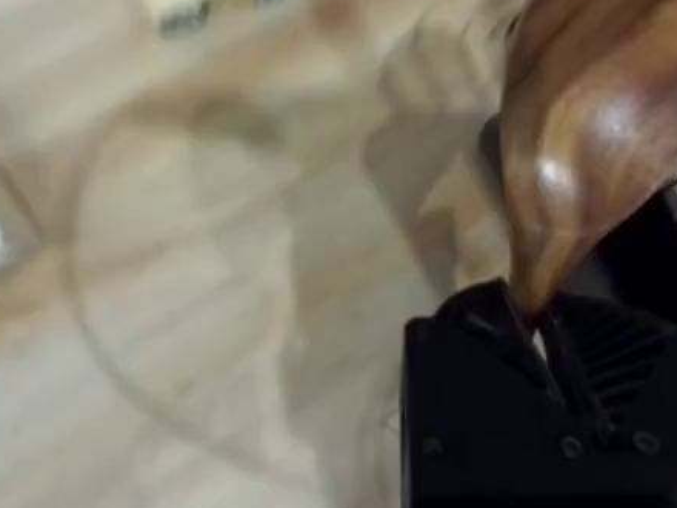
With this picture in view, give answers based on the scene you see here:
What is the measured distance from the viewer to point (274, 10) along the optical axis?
37.6cm

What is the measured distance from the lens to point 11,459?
0.37 metres

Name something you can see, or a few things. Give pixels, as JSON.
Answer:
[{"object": "spoon", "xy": [606, 122]}]

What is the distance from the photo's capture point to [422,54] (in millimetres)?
391

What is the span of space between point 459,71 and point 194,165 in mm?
194

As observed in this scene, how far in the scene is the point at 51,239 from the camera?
1.204 feet

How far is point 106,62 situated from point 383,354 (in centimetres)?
26.1

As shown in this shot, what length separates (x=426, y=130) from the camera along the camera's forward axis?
39.5 centimetres

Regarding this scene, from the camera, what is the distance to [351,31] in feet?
1.26

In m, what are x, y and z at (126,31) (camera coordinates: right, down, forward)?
(-0.131, -0.139, 0.366)

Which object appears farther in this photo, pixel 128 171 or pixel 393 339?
pixel 393 339

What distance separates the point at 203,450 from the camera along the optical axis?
1.258ft

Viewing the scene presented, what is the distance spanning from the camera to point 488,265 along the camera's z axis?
0.41 metres

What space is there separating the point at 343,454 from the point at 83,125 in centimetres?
27.5

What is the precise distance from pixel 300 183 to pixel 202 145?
0.221 feet

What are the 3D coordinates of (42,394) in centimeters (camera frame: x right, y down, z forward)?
(-18.4, 8.8, 37.0)
